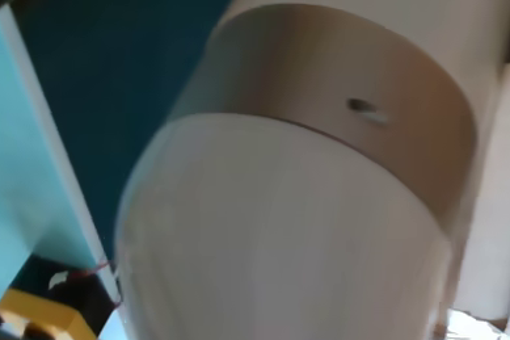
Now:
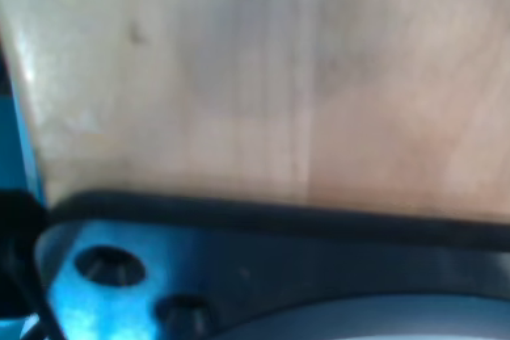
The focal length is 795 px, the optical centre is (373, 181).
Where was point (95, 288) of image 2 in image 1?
out of view
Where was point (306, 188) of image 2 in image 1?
out of view
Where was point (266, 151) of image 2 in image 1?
out of view
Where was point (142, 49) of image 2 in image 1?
out of view
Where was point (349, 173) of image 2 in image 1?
out of view
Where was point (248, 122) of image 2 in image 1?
out of view
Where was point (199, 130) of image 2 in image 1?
out of view
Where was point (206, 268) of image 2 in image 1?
out of view
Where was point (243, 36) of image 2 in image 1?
out of view
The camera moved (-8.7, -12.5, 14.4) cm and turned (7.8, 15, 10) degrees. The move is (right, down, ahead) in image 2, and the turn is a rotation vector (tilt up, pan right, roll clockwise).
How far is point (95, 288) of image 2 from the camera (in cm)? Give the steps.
Match in image 1: out of view, so can't triangulate
Depth ≈ 14.6 cm
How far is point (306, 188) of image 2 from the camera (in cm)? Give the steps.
Match in image 1: out of view, so can't triangulate
Depth ≈ 13.3 cm
